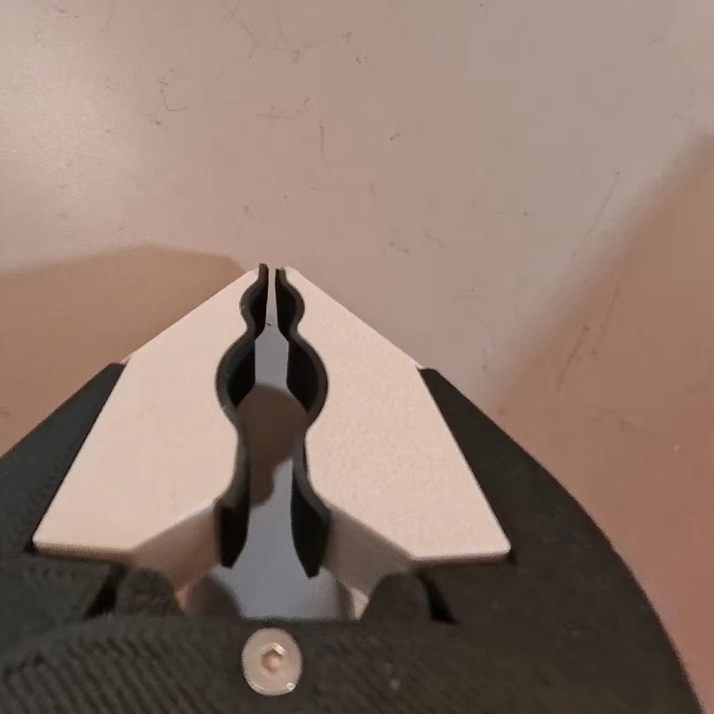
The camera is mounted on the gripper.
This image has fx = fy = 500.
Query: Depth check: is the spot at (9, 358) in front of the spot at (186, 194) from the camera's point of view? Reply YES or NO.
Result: YES
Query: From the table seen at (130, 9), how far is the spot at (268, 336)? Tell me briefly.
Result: Estimated: 5.6 in.
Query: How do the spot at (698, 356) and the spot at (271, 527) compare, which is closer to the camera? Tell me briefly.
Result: The spot at (271, 527), I think.
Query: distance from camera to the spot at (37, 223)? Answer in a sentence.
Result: The spot at (37, 223) sits about 5.7 in away.
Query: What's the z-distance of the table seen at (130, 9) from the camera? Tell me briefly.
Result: About 6.8 in.
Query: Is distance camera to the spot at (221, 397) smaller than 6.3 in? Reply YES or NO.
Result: YES
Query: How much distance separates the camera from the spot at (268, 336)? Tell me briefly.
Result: Estimated at 6.2 in.
